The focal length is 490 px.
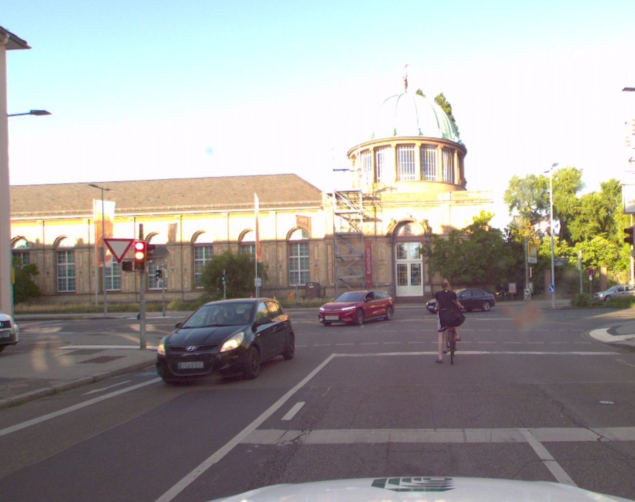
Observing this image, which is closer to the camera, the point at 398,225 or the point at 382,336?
the point at 382,336

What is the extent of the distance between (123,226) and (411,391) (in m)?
52.0

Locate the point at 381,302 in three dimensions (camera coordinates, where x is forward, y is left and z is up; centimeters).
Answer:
(2353, -323, -246)

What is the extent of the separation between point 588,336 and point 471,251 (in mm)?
27140

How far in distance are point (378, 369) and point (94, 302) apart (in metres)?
44.6

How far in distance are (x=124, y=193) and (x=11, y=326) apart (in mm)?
48529

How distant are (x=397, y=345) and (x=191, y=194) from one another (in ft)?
155

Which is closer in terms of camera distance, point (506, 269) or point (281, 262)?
point (506, 269)

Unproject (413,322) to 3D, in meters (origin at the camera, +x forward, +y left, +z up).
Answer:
(22.61, -4.64, -3.29)

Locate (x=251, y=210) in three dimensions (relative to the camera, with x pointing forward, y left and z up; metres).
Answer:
(51.39, 5.97, 3.80)

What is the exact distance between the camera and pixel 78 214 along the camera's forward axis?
2200 inches

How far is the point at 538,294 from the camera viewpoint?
49.0m

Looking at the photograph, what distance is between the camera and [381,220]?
4792cm

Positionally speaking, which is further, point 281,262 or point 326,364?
point 281,262

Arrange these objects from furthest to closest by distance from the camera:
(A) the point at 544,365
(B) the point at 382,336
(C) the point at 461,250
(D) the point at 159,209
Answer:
(D) the point at 159,209, (C) the point at 461,250, (B) the point at 382,336, (A) the point at 544,365

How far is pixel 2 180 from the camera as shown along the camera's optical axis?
21222mm

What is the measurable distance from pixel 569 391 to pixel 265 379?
16.9ft

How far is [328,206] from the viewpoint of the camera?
48.8m

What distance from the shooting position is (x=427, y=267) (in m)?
46.2

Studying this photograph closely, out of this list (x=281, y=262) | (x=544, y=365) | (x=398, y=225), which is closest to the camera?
(x=544, y=365)

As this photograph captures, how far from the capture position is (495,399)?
21.0 ft

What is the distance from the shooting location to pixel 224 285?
45.2m

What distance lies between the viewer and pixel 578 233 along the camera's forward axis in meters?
69.6
